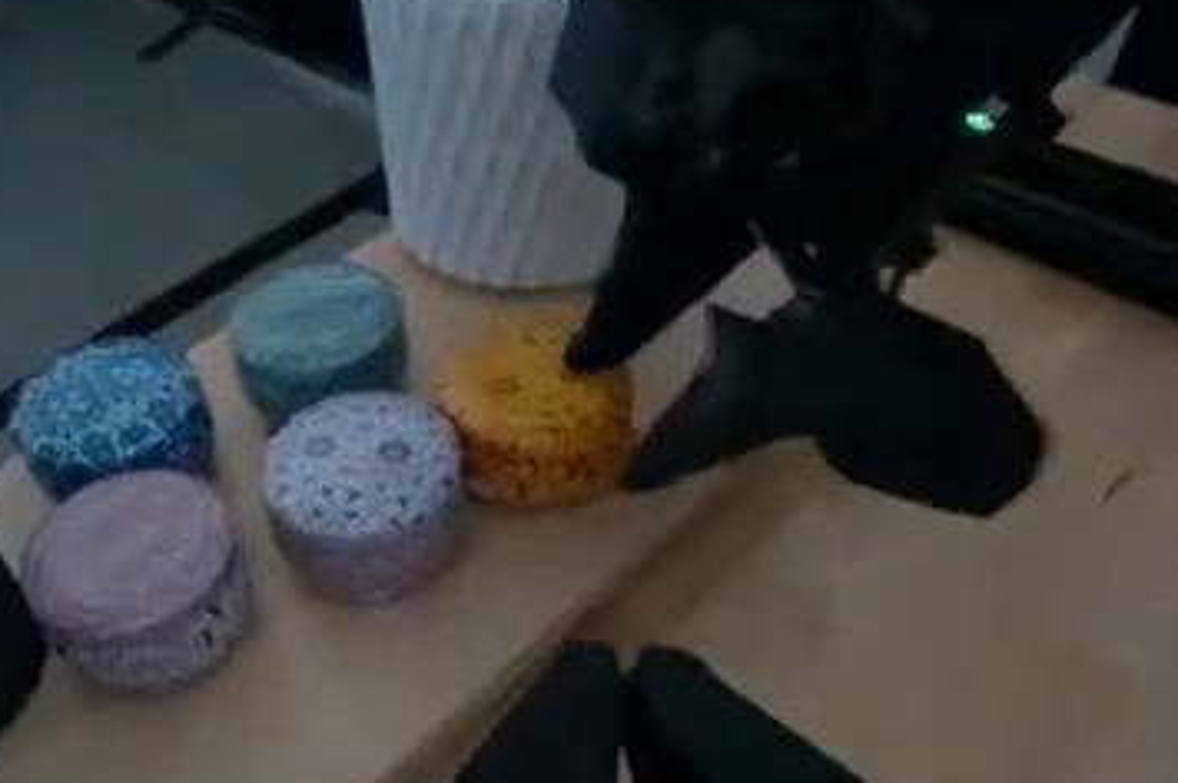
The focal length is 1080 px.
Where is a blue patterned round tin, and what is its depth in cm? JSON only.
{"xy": [114, 413], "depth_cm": 35.0}
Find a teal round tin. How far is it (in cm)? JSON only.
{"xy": [316, 330], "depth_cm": 37.7}
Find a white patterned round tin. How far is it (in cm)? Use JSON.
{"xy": [366, 486], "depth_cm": 32.8}
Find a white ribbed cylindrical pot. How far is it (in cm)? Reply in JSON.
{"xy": [482, 97], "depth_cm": 38.0}
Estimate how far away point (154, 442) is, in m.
0.347
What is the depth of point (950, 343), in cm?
25.5
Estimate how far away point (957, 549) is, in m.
0.407
